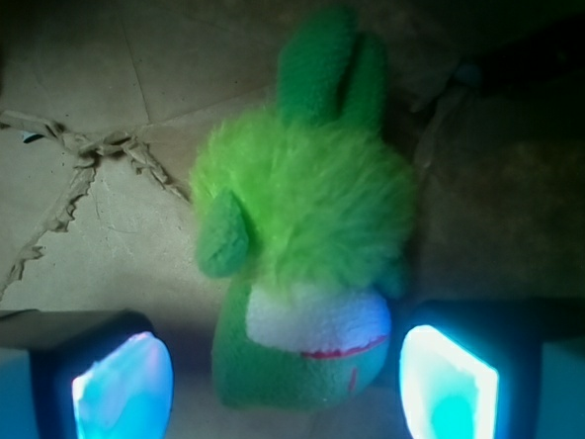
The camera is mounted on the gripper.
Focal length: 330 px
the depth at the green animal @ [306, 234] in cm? 5.6 cm
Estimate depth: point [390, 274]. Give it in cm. 6.3 cm
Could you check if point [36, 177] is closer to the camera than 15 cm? Yes
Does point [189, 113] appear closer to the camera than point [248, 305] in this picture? No
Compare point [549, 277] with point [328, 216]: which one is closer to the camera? Point [328, 216]
